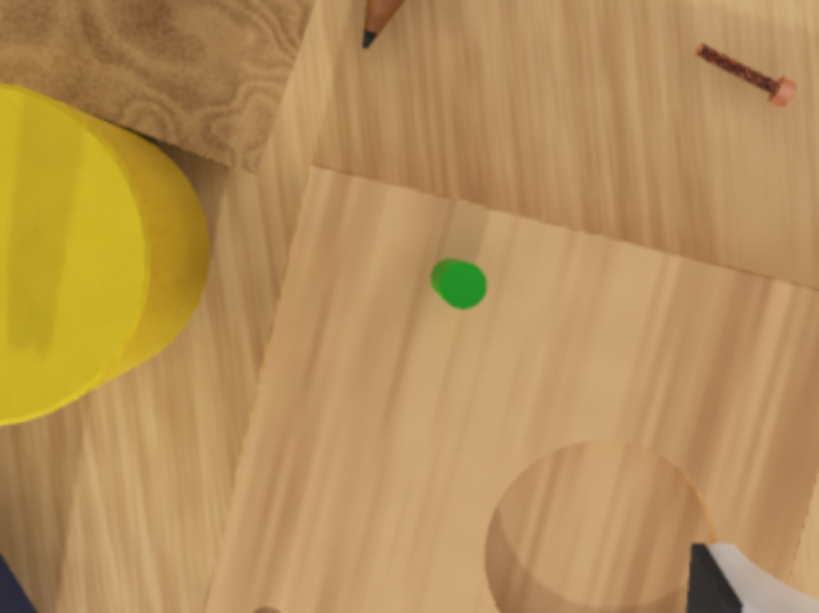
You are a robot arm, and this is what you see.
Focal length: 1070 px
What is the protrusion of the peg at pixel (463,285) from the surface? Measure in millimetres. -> Approx. 29mm
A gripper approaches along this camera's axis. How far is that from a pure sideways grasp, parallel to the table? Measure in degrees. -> Approx. 86°
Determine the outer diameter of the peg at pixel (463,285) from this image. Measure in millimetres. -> Approx. 8mm
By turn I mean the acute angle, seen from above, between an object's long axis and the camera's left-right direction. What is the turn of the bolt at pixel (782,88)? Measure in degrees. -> Approx. 27°
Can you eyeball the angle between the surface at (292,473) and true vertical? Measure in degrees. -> Approx. 90°
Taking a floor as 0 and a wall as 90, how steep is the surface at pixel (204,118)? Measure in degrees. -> Approx. 48°
